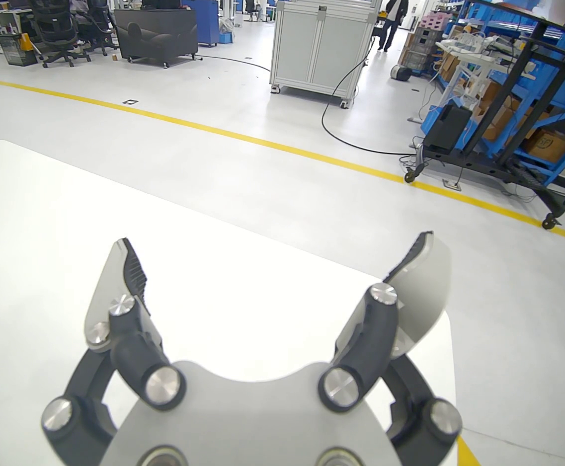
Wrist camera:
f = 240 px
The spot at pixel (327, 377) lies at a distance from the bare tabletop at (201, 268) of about 30.8 cm.
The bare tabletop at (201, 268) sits 33.7 cm from the camera.
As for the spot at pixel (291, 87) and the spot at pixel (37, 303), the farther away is the spot at pixel (291, 87).
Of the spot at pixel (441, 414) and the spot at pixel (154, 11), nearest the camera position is the spot at pixel (441, 414).
